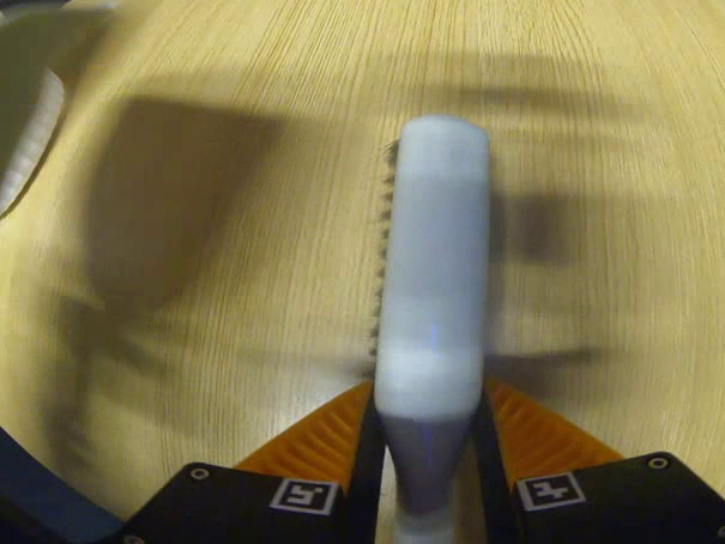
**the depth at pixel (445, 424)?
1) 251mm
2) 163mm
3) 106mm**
3)

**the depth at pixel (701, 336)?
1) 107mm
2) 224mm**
1)

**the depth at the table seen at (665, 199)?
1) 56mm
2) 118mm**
2)

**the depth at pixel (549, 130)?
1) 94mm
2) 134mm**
2)

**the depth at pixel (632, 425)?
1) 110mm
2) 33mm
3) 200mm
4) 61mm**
1)

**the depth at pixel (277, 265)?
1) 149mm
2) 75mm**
1)

